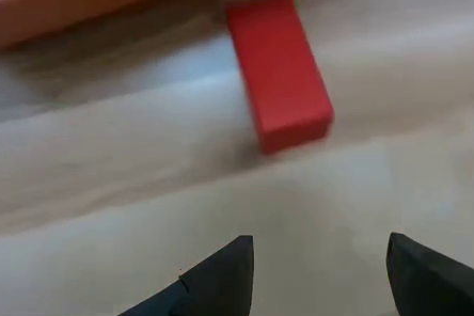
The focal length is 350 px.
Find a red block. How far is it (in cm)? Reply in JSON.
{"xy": [279, 70], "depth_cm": 13.8}
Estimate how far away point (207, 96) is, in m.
0.150
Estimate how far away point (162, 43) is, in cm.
14.3
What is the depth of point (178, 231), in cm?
15.5
